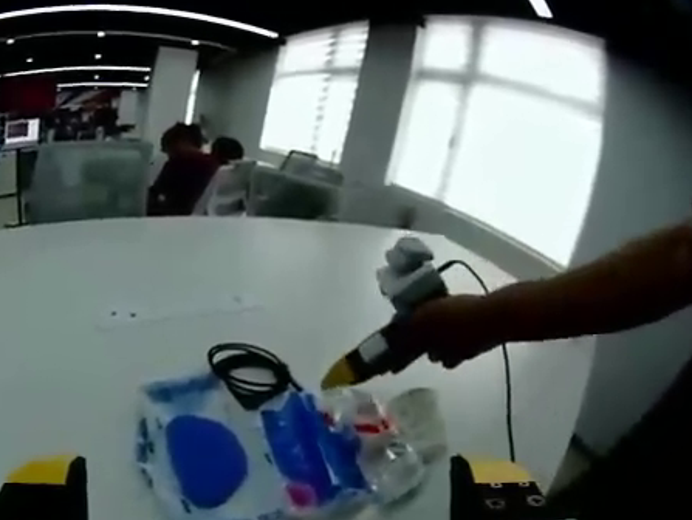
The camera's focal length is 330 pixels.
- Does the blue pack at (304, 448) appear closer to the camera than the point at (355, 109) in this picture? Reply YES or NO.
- YES
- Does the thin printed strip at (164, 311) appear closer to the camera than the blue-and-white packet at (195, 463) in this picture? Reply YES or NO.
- NO
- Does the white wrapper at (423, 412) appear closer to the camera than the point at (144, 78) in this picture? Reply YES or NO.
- YES
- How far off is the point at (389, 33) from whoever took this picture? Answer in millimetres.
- 2831 mm
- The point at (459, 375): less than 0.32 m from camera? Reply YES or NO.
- NO
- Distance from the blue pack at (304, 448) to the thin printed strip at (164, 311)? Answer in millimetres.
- 342 mm
